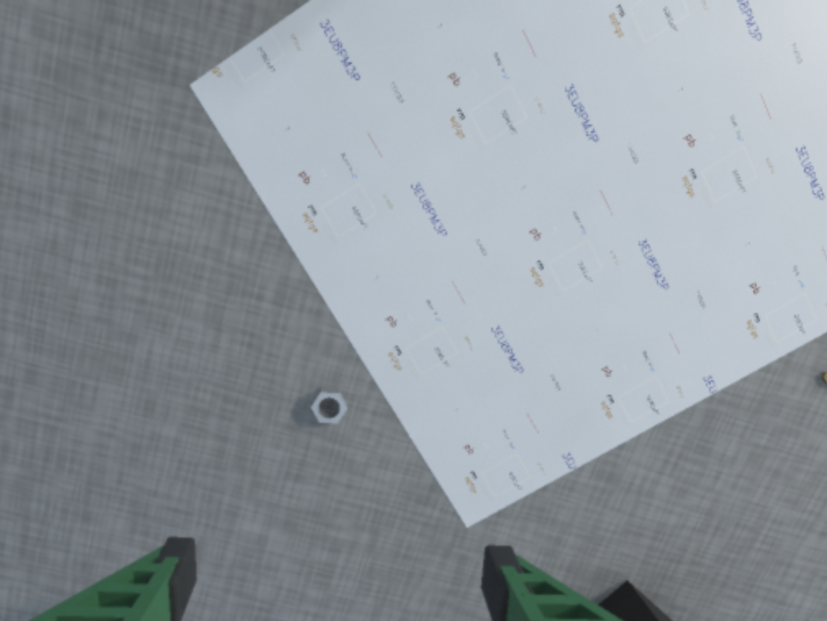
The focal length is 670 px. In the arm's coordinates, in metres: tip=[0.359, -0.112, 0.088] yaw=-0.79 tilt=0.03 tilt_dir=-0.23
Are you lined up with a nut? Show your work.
Nut: pixel (321, 413)
Where the gripper would land: (336, 423)
Gap right in the image: about -0.006 m
Gap up in the image: about 0.006 m
Image right, in the arm's axes = (cos(yaw), sin(yaw)) = (cos(-0.79), sin(-0.79)) = (0.704, -0.710)
Image up, in the arm's axes = (-sin(yaw), cos(yaw)) = (0.710, 0.704)
Move = gap right * image right + gap up * image up = -0.006 * (0.704, -0.710) + 0.006 * (0.710, 0.704) = (0.000, 0.008) m
Target = tip + move = (0.359, -0.112) + (0.000, 0.008) = (0.359, -0.104) m
Distance to move = sqrt(0.000^2 + 0.008^2) = 0.008 m
Lined up (within 0.02 m)? 0.008 < 0.02, so yes
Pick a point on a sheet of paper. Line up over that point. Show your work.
Sheet of paper: pixel (557, 207)
Where the gripper would land: (336, 423)
Gap right in the image: about 0.083 m
Gap up in the image: about 0.088 m
Image right, in the arm's axes = (cos(yaw), sin(yaw)) = (cos(-0.79), sin(-0.79)) = (0.704, -0.710)
Image up, in the arm's axes = (-sin(yaw), cos(yaw)) = (0.710, 0.704)
Move = gap right * image right + gap up * image up = 0.083 * (0.704, -0.710) + 0.088 * (0.710, 0.704) = (0.121, 0.003) m
Target = tip + move = (0.359, -0.112) + (0.121, 0.003) = (0.480, -0.109) m
Distance to move = sqrt(0.121^2 + 0.003^2) = 0.121 m
Already lined up (within 0.02 m)? 0.121 >= 0.02, so no
